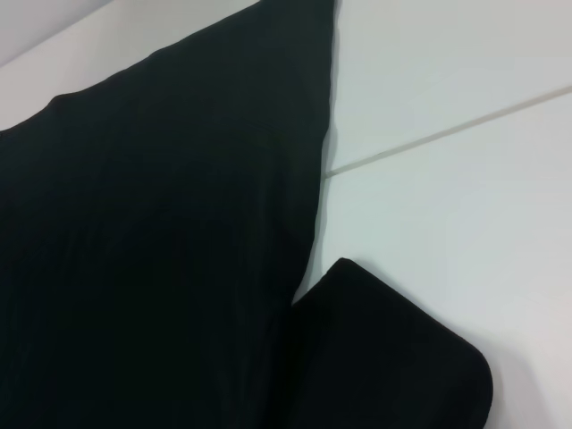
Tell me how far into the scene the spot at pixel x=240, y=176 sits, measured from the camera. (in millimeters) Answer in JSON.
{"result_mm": 411}

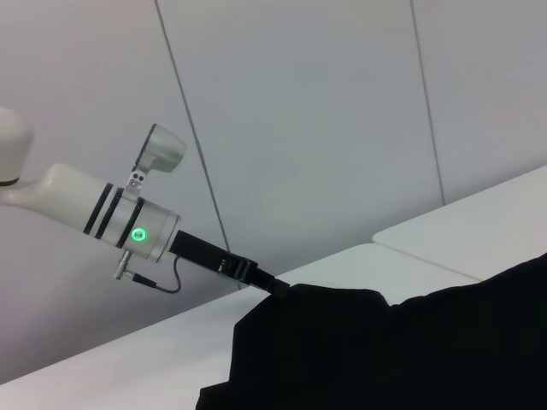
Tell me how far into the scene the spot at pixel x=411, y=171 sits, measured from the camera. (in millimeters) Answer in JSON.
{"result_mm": 890}

